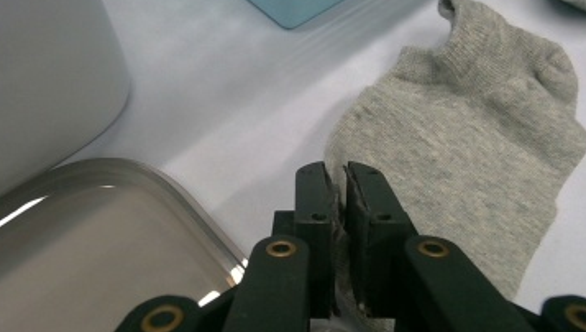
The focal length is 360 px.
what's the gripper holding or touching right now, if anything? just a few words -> the edge of a grey cloth item
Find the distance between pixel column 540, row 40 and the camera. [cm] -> 14cm
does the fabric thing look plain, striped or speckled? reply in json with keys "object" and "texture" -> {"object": "fabric", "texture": "speckled"}
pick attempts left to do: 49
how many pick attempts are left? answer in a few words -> 49 pick attempts
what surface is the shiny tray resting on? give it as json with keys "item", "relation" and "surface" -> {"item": "shiny tray", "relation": "on", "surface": "white table"}
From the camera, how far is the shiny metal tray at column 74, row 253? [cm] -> 11cm
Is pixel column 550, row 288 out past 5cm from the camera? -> Yes
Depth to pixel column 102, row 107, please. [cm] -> 13cm
